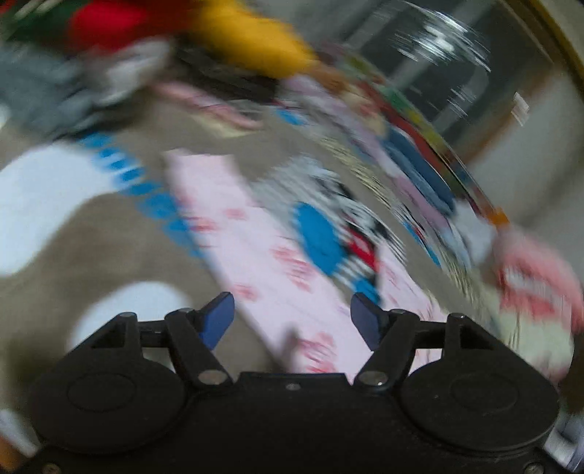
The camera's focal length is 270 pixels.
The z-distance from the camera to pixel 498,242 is 1.125 m.
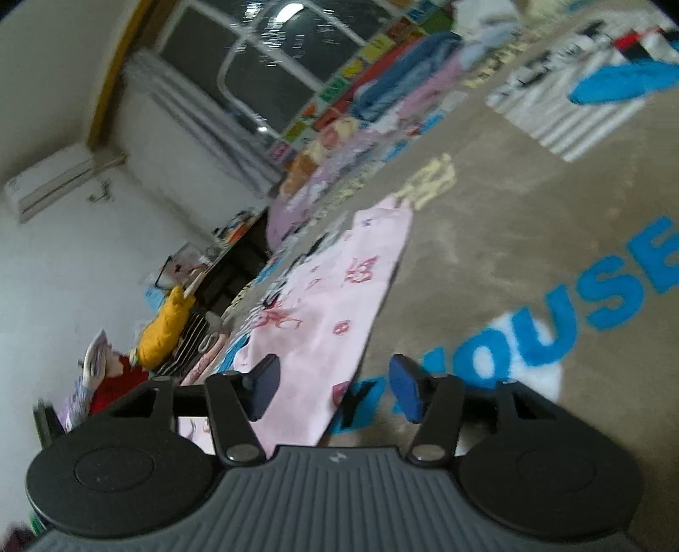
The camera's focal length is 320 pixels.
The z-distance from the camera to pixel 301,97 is 1.644 m.
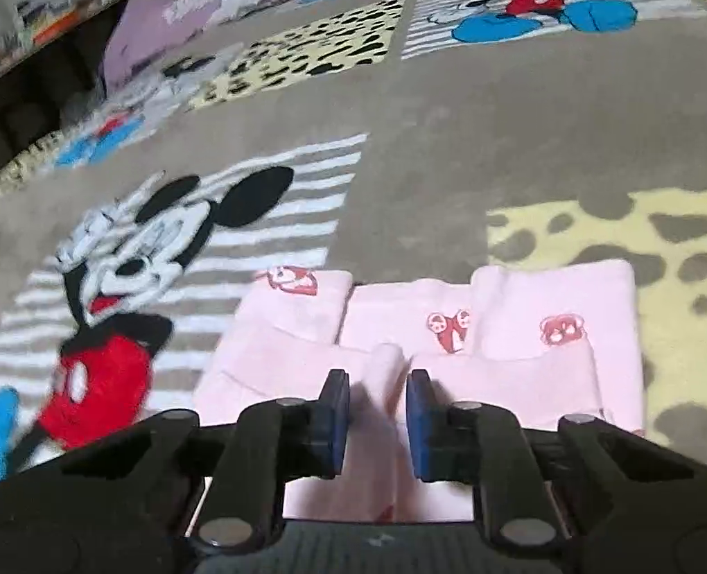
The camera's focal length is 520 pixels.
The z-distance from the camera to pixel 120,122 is 0.681 m.
